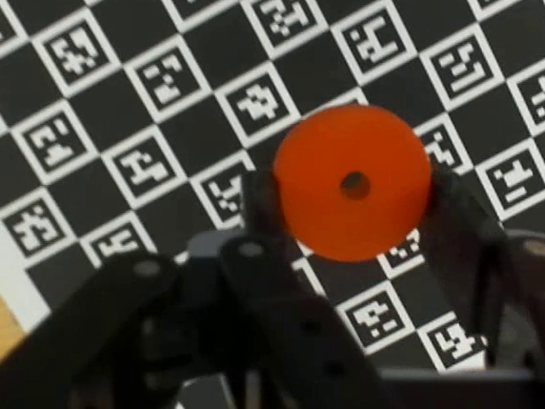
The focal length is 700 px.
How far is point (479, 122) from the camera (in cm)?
21.6
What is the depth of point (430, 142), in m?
0.217
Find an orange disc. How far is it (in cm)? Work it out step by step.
Position in the image: (352, 165)
Edges: (339, 107), (369, 258)
Apparent span = √((369 − 339)² + (258 − 107)²) = 154 px
Physical span ≈ 3.7 cm
Depth = focal length × physical span ÷ apparent span = 700 × 3.7 ÷ 154 = 16.8 cm
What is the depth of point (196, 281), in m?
0.124
